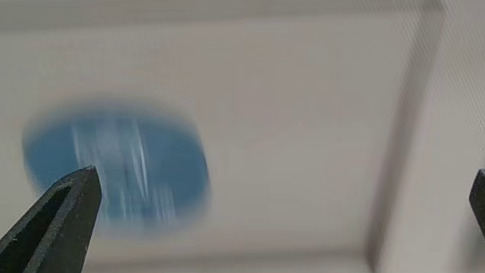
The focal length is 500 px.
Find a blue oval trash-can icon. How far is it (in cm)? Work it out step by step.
Position in the image: (140, 146)
Edges: (27, 168), (206, 168)
Size in the image = 206 - 27 = 179 px
Real size: about 9.0 cm
Depth = focal length * real size / size in the image = 500 * 9.0 / 179 = 25.1 cm
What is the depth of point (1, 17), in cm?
19.6
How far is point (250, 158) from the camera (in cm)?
26.3
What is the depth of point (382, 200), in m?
0.287
